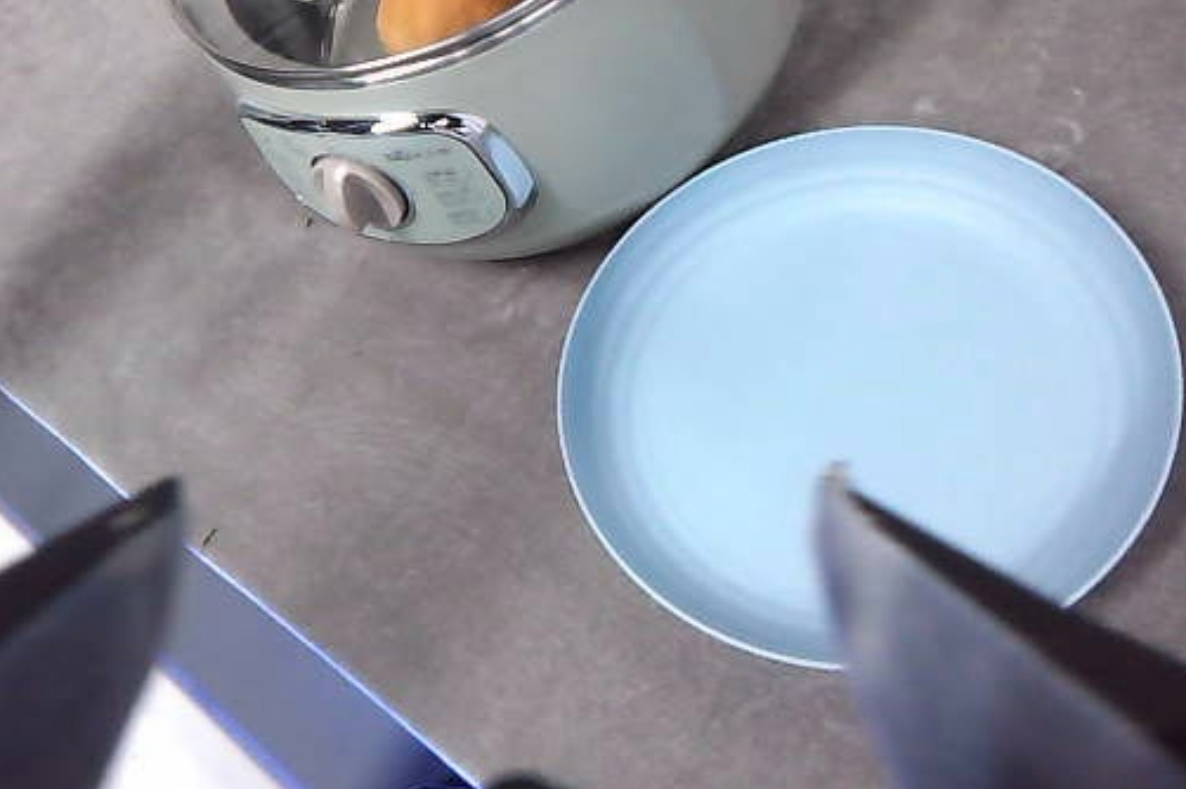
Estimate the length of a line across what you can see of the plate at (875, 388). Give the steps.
Actual size ≈ 20.2 cm
Edges: (565, 471), (1169, 304)
Size in the image = sqrt((1169 - 565)^2 + (471 - 304)^2) = 627 px
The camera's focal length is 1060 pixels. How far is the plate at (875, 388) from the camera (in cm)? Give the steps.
Distance from the camera = focal length * actual size / size in the image = 1060 * 20.2 / 627 = 34.1 cm
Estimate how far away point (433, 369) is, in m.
0.456
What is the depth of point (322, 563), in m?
0.431
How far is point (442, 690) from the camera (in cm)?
38.5
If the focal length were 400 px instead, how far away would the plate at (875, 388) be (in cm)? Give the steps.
Distance from the camera = focal length * actual size / size in the image = 400 * 20.2 / 627 = 12.9 cm
